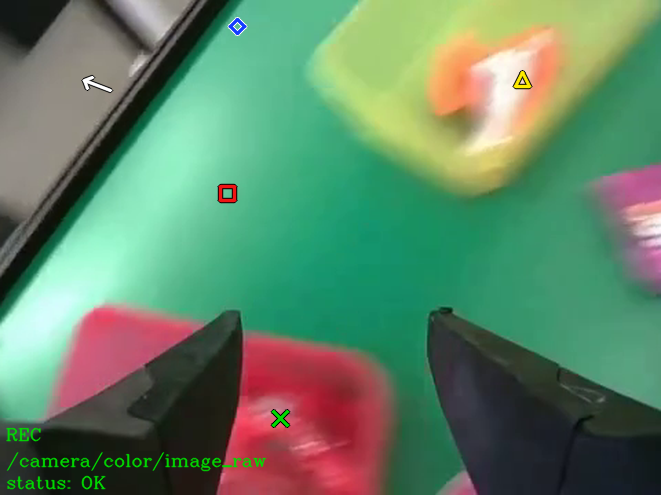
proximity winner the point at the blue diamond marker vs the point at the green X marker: the point at the green X marker
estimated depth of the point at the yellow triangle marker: 26cm
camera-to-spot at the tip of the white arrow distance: 187cm
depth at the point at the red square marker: 34cm
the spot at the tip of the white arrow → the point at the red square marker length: 195cm
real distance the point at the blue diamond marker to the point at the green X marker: 34cm
